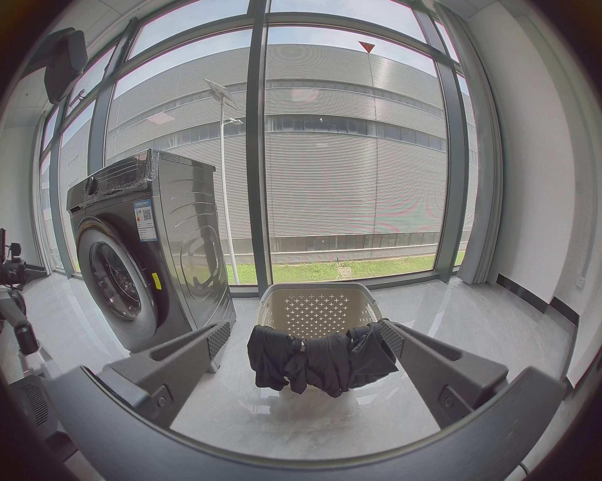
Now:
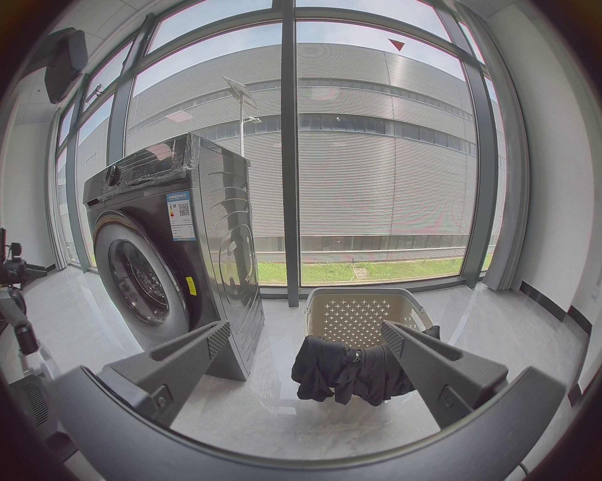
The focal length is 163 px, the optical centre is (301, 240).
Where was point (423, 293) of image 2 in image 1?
[395, 288]
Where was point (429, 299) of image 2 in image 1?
[401, 294]
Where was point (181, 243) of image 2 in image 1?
[146, 243]
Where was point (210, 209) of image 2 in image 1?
[170, 214]
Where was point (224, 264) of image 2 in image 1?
[186, 265]
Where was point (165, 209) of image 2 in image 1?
[133, 215]
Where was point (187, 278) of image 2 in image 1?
[153, 274]
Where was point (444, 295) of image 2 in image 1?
[416, 289]
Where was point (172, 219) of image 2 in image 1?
[139, 223]
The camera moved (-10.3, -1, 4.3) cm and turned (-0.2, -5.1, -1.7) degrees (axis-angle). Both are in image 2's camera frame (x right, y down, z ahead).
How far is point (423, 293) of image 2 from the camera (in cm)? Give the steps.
In image 1: (395, 288)
Lens distortion: too large to triangulate
Depth by eye ≈ 98.6 cm
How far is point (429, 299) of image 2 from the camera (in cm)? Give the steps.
In image 1: (401, 294)
Lens distortion: too large to triangulate
Depth by eye ≈ 91.4 cm
